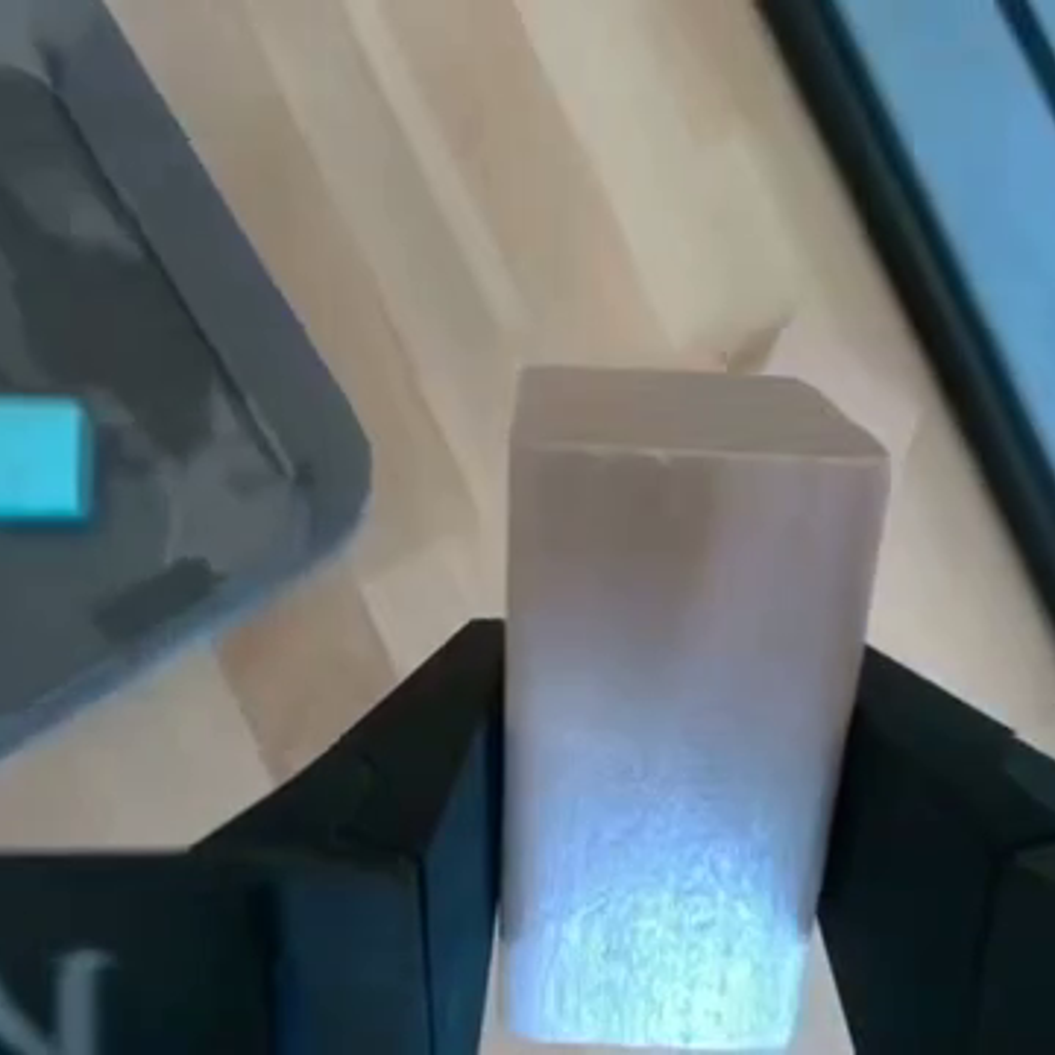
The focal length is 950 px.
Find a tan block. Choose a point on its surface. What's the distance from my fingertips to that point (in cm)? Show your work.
Where the fingertips would meet: pixel (631, 683), depth ≈ 10.9 cm
Tan block: pixel (690, 701), depth ≈ 7.8 cm
Forward = object depth - fingertip depth = 7.8 - 10.9 = -3.1 cm
Right of the fingertips ≈ 0.2 cm
Down from the fingertips ≈ -0.4 cm
Distance = sqrt(forward^2 + right^2 + down^2) = sqrt((-3.1)^2 + 0.2^2 + (-0.4)^2) = 3.1 cm
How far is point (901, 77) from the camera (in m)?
1.510
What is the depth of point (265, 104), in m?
0.317
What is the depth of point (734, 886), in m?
0.084
